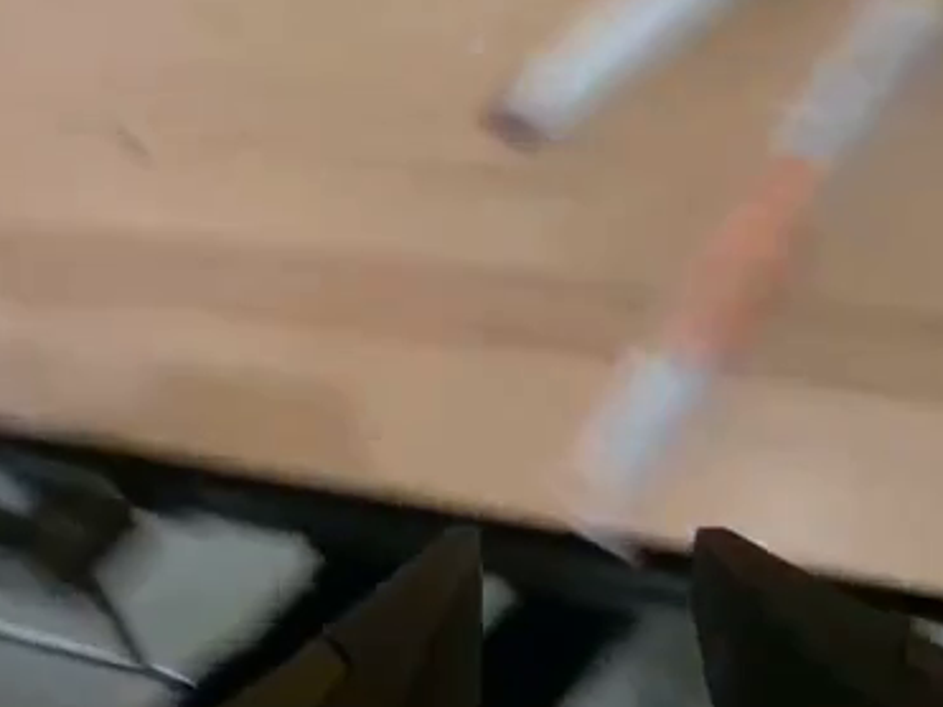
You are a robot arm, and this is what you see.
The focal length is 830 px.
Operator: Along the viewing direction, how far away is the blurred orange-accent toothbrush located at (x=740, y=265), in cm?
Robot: 20.2
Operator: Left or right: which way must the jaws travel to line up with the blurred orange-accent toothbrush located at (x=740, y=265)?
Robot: right
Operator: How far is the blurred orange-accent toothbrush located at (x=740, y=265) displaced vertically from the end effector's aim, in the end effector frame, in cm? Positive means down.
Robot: -2.1
